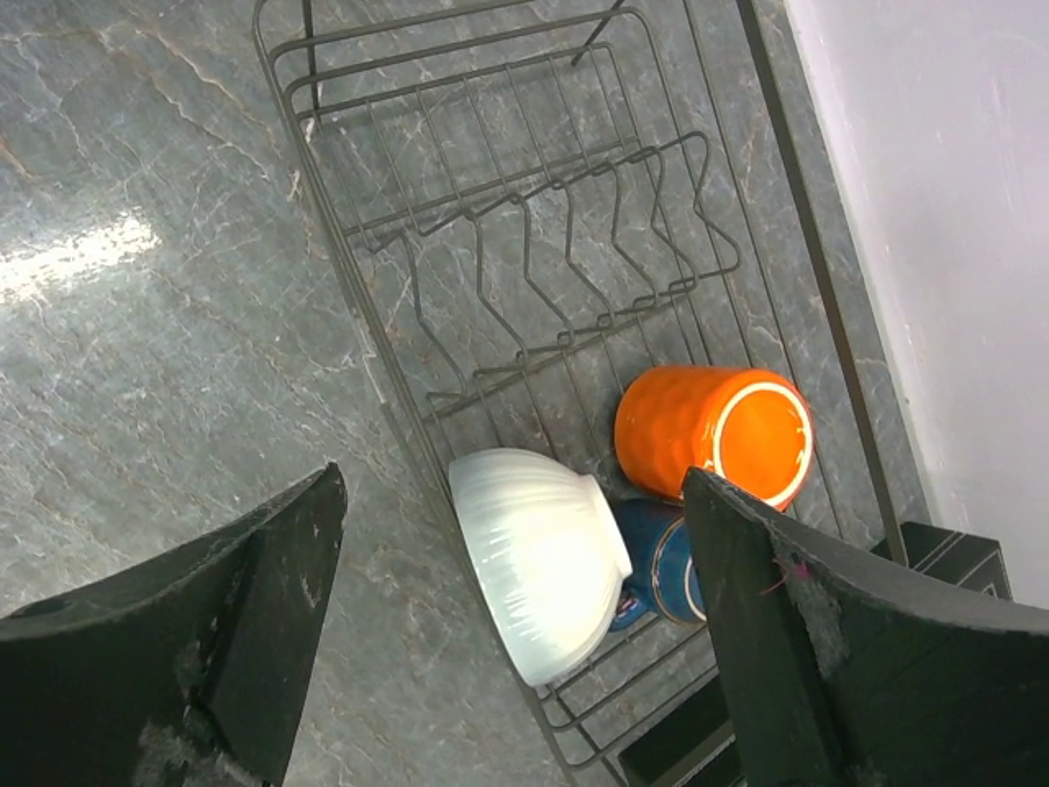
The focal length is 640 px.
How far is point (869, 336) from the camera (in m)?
0.544
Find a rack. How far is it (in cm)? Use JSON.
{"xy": [526, 205], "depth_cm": 40.0}
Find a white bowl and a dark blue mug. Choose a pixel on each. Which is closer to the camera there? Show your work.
White bowl: at (544, 541), depth ≈ 27.9 cm
Dark blue mug: at (661, 586), depth ≈ 34.8 cm
Depths: 27.9 < 34.8
Answer: white bowl
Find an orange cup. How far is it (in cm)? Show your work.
Pixel: (738, 425)
Opposite edges: (615, 423), (812, 443)
Size in the image = √((812 - 615)² + (443 - 423)²) = 198 px
Physical size ≈ 11.4 cm
Distance from the camera = focal length · physical size / size in the image = 640 · 11.4 / 198 = 36.8 cm
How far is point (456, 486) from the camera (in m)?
0.296
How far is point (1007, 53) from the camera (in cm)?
41.9
